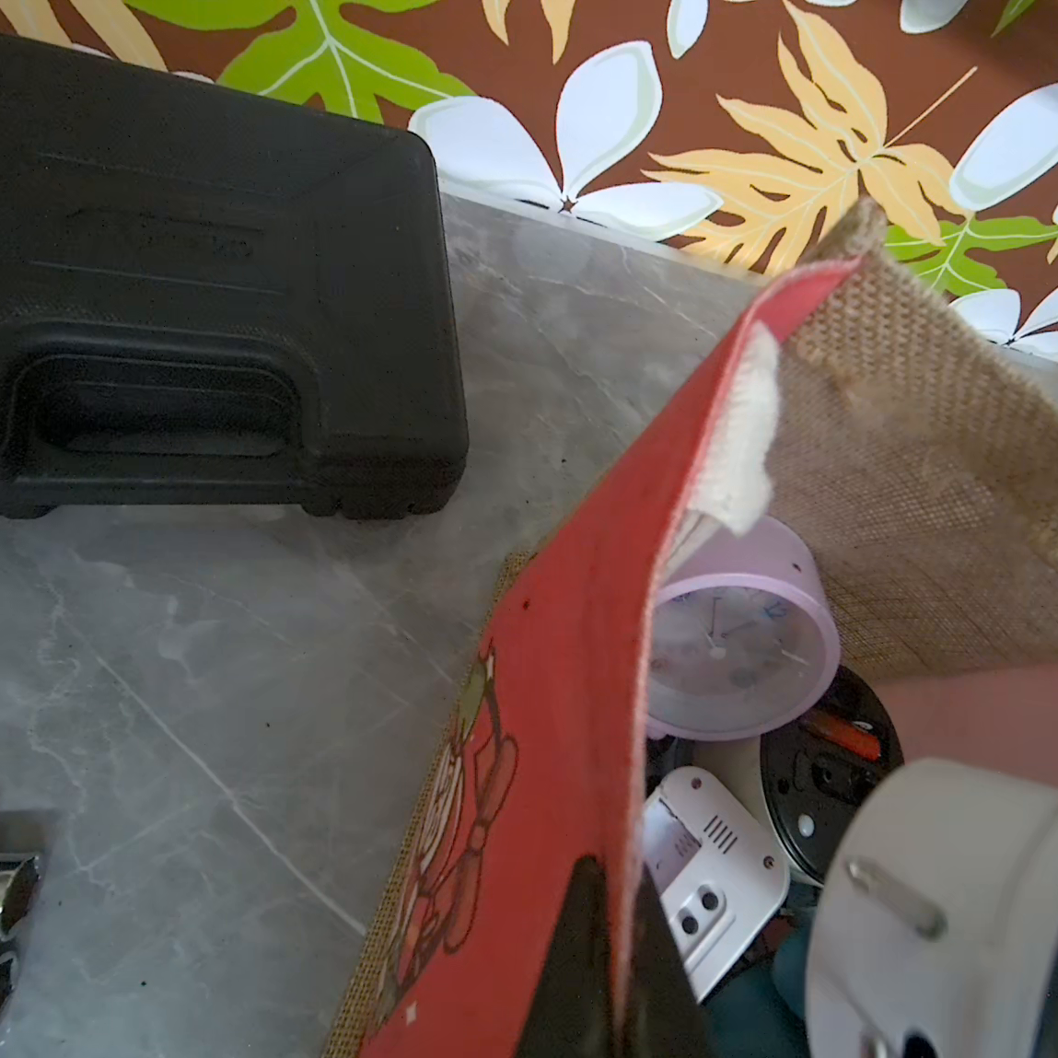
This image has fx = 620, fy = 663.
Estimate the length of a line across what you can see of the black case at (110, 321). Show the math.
Physical size ≈ 18.7 cm
Edge pixels: (65, 502), (172, 75)
Size in pixels = √((172 - 65)² + (502 - 75)²) = 440 px
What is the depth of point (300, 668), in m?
0.278
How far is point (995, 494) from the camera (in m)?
0.162
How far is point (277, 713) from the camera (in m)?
0.269
